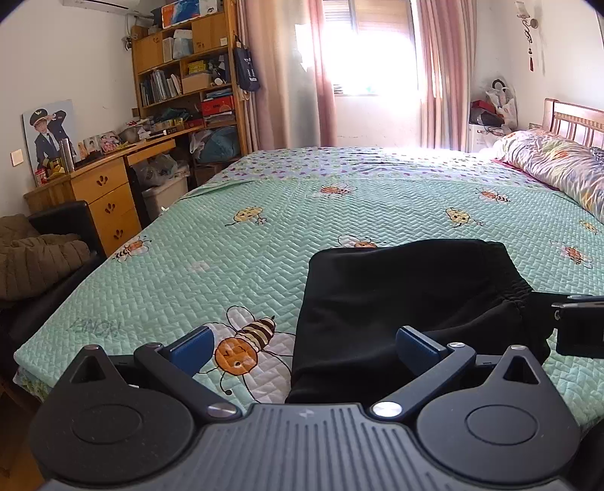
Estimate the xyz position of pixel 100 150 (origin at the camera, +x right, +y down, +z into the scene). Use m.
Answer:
(-1.479, -0.798, 1.529)

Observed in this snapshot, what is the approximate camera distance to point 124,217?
134.2 cm

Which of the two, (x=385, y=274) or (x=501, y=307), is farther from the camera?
(x=385, y=274)

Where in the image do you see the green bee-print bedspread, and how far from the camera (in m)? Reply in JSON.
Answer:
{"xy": [264, 242], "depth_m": 0.623}

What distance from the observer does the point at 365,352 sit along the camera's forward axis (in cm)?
29.4

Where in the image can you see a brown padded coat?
(34, 261)

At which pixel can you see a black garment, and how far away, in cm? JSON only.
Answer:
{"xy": [408, 302], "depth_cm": 36.5}

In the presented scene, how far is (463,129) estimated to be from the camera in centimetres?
208.6

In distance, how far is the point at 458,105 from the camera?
6.583 feet

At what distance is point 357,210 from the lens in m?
0.742

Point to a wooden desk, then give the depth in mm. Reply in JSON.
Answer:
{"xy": [102, 189], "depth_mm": 1143}

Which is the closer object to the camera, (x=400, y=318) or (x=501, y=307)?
(x=501, y=307)

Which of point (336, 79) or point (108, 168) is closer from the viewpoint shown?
point (108, 168)

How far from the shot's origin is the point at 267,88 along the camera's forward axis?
2109 mm

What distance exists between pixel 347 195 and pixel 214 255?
46.2 centimetres

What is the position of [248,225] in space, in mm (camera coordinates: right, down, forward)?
(-143, -91, 708)

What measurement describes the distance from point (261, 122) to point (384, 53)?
133.5 centimetres

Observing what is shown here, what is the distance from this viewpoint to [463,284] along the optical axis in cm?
35.2

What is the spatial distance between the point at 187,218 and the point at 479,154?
5.926ft

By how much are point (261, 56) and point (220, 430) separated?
2.647m

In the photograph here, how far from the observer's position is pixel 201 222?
73.4 cm
